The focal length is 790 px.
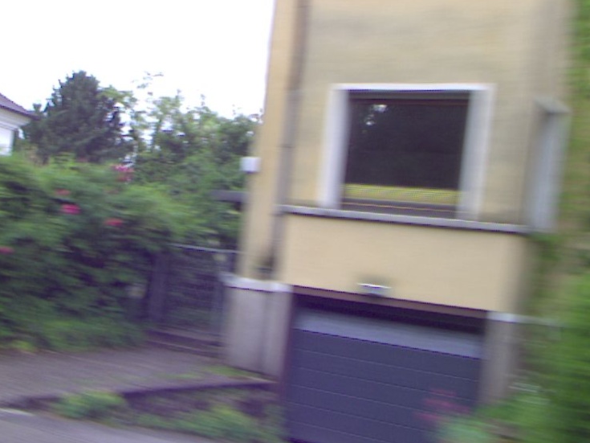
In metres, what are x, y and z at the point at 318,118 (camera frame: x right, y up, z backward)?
(0.25, 1.25, -10.40)

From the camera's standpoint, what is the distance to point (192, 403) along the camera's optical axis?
8810 millimetres

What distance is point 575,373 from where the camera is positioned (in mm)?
4658

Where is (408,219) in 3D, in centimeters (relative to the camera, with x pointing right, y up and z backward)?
(131, 2, -983)

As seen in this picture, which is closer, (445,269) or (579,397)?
(579,397)

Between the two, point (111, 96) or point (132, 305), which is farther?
point (111, 96)

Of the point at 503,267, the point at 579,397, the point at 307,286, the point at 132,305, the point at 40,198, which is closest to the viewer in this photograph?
the point at 579,397

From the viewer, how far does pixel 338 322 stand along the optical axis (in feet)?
33.9

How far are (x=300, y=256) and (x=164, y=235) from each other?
3730 mm

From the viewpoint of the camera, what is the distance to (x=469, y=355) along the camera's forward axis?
969 centimetres

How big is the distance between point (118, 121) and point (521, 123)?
118ft

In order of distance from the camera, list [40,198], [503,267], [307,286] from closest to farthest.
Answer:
[503,267], [307,286], [40,198]

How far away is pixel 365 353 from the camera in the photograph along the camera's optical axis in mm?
10085

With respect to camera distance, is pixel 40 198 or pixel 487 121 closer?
pixel 487 121

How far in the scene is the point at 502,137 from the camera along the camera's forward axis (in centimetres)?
959

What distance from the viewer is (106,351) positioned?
437 inches

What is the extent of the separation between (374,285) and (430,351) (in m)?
1.00

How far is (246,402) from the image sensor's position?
9694mm

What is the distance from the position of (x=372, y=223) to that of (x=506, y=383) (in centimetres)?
235

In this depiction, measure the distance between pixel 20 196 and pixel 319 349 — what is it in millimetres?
4375

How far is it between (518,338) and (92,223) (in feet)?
19.1

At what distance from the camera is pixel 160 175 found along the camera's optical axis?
144 ft

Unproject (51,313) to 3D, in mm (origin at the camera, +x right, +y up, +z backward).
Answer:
(-3460, -1259, -10863)
